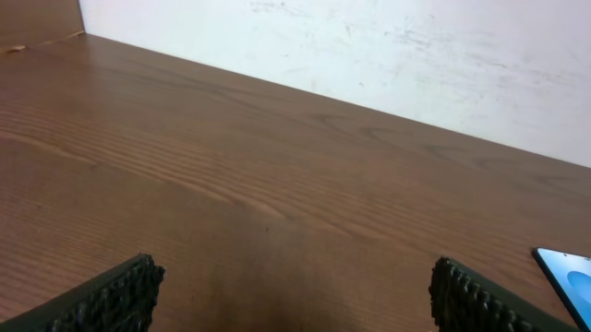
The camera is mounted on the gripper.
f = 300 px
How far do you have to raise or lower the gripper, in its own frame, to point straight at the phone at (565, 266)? Down: 17.8 centimeters.
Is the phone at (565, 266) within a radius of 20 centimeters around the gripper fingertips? Nope.
